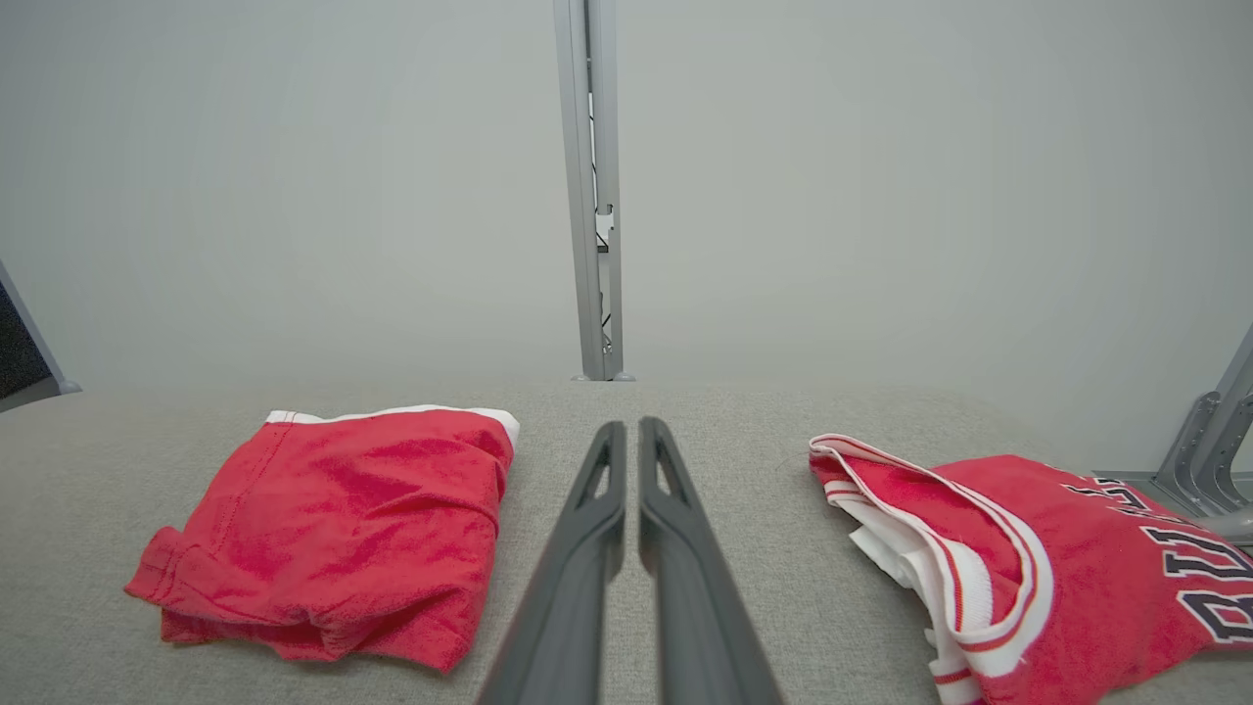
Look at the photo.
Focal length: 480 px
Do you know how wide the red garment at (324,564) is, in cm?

~16.2 cm

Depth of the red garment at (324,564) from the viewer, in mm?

~214 mm

